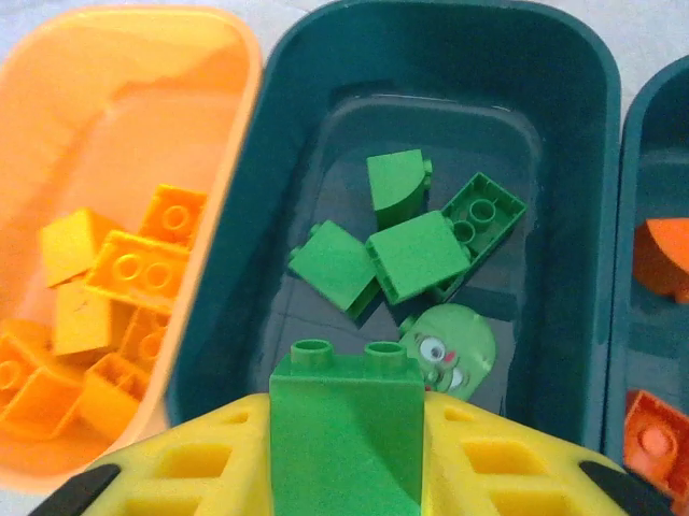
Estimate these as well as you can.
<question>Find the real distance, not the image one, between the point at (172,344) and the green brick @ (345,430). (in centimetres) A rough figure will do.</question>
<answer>11</answer>
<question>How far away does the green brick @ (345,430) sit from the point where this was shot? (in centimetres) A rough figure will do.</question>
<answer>8</answer>
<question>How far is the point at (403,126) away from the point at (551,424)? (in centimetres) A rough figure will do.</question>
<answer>18</answer>
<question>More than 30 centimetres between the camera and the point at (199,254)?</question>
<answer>no</answer>
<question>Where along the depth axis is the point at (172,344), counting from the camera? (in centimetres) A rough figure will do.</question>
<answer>17</answer>
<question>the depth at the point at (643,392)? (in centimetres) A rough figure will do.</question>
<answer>18</answer>
